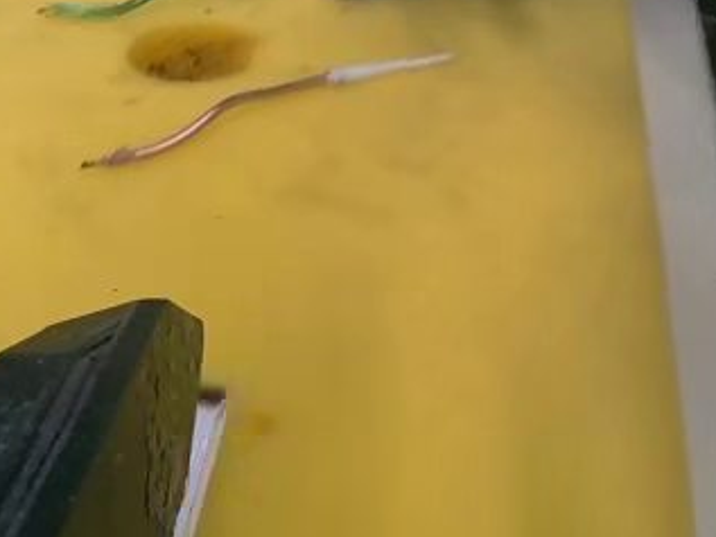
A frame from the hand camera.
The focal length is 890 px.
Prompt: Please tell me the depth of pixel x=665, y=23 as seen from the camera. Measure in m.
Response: 0.335

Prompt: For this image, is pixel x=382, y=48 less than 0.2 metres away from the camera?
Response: no

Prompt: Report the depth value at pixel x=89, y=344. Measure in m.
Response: 0.079

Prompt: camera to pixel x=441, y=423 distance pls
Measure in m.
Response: 0.198

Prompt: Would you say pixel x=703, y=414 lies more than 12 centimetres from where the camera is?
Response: yes

